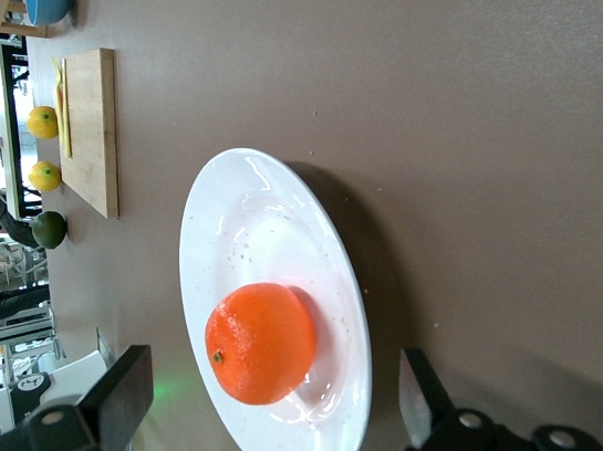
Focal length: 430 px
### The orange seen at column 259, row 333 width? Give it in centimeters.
6.7 centimeters

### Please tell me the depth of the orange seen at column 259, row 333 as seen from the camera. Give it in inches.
10.0 inches

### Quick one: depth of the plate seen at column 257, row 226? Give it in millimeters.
323 millimeters

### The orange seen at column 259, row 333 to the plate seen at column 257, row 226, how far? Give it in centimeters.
9.2 centimeters

